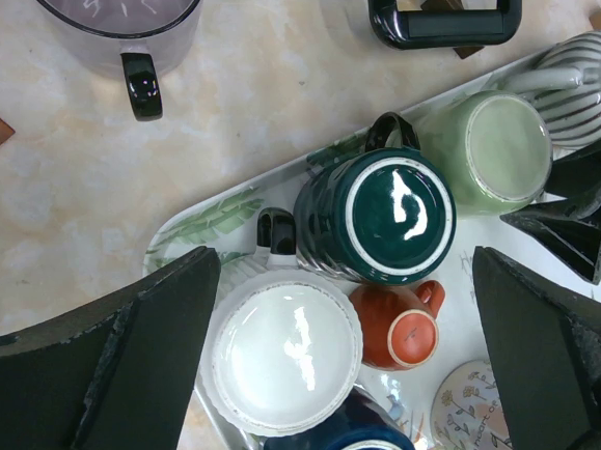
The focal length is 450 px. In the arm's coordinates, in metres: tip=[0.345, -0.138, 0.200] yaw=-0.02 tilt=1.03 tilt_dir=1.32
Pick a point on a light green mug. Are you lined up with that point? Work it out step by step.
Light green mug: pixel (484, 138)
Going straight down, the gripper lands at: (275, 257)
Gap right in the image ≈ 0.129 m
Gap up in the image ≈ 0.075 m
Image right, in the arm's axes = (cos(yaw), sin(yaw)) = (cos(-0.02), sin(-0.02)) = (1.000, -0.020)
Image up, in the arm's axes = (-sin(yaw), cos(yaw)) = (0.020, 1.000)
Move = gap right × image right + gap up × image up = 0.129 × (1.000, -0.020) + 0.075 × (0.020, 1.000) = (0.131, 0.072) m
Target = tip + move = (0.345, -0.138) + (0.131, 0.072) = (0.476, -0.066) m
Length of the move = √(0.131² + 0.072²) = 0.149 m
Lined up (within 0.02 m)? 0.149 ≥ 0.02, so no
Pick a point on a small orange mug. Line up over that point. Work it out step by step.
Small orange mug: pixel (395, 310)
Going straight down, the gripper lands at: (275, 257)
Gap right in the image ≈ 0.087 m
Gap up in the image ≈ -0.035 m
Image right, in the arm's axes = (cos(yaw), sin(yaw)) = (cos(-0.02), sin(-0.02)) = (1.000, -0.020)
Image up, in the arm's axes = (-sin(yaw), cos(yaw)) = (0.020, 1.000)
Move = gap right × image right + gap up × image up = 0.087 × (1.000, -0.020) + (-0.035) × (0.020, 1.000) = (0.086, -0.037) m
Target = tip + move = (0.345, -0.138) + (0.086, -0.037) = (0.431, -0.175) m
Length of the move = √(0.086² + (-0.037)²) = 0.094 m
Lined up before moving (within 0.02 m)? 0.094 ≥ 0.02, so no
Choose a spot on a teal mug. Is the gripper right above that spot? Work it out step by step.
Teal mug: pixel (374, 208)
Going straight down, the gripper lands at: (275, 257)
Gap right in the image ≈ 0.054 m
Gap up in the image ≈ 0.028 m
Image right, in the arm's axes = (cos(yaw), sin(yaw)) = (cos(-0.02), sin(-0.02)) = (1.000, -0.020)
Image up, in the arm's axes = (-sin(yaw), cos(yaw)) = (0.020, 1.000)
Move = gap right × image right + gap up × image up = 0.054 × (1.000, -0.020) + 0.028 × (0.020, 1.000) = (0.055, 0.027) m
Target = tip + move = (0.345, -0.138) + (0.055, 0.027) = (0.400, -0.111) m
Length of the move = √(0.055² + 0.027²) = 0.061 m
Lined up (within 0.02 m)? 0.061 ≥ 0.02, so no
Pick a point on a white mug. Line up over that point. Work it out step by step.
White mug: pixel (576, 89)
Going straight down, the gripper lands at: (275, 257)
Gap right in the image ≈ 0.241 m
Gap up in the image ≈ 0.132 m
Image right, in the arm's axes = (cos(yaw), sin(yaw)) = (cos(-0.02), sin(-0.02)) = (1.000, -0.020)
Image up, in the arm's axes = (-sin(yaw), cos(yaw)) = (0.020, 1.000)
Move = gap right × image right + gap up × image up = 0.241 × (1.000, -0.020) + 0.132 × (0.020, 1.000) = (0.244, 0.127) m
Target = tip + move = (0.345, -0.138) + (0.244, 0.127) = (0.589, -0.011) m
Length of the move = √(0.244² + 0.127²) = 0.275 m
Lined up before moving (within 0.02 m)? 0.275 ≥ 0.02, so no
